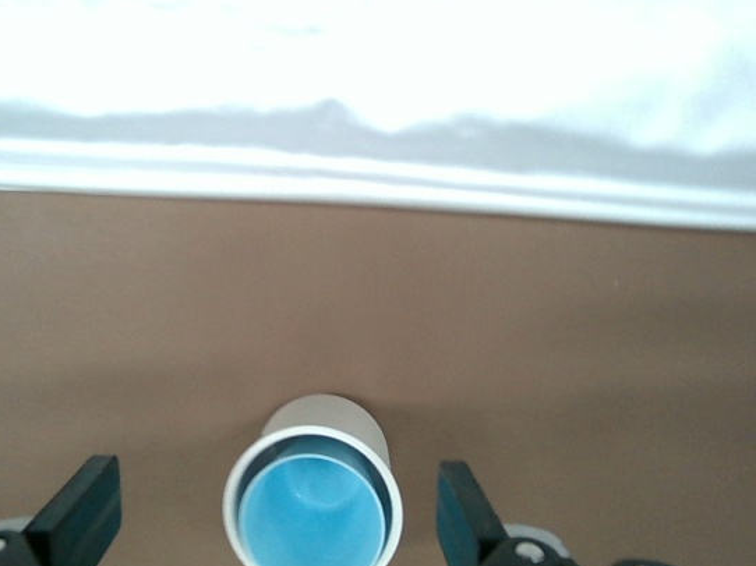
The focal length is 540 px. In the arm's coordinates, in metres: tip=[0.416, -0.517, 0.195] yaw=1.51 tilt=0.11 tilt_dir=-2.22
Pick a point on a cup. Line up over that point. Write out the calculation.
Cup: at (289, 540)
Spot straight below the gripper: (324, 368)
Error right in the picture ≈ -0.015 m
Error up in the picture ≈ -0.079 m
Picture right, in the arm's axes = (cos(yaw), sin(yaw)) = (cos(1.51), sin(1.51)) = (0.061, 0.998)
Picture up, in the arm's axes = (-sin(yaw), cos(yaw)) = (-0.998, 0.061)
Move = error right · picture right + error up · picture up = -0.015 · (0.061, 0.998) + (-0.079) · (-0.998, 0.061) = (0.078, -0.020) m
Target = tip + move = (0.416, -0.517) + (0.078, -0.020) = (0.494, -0.537) m
Distance to move = √(0.078² + (-0.020)²) = 0.081 m
Lined up already (within 0.02 m)? 0.081 ≥ 0.02, so no
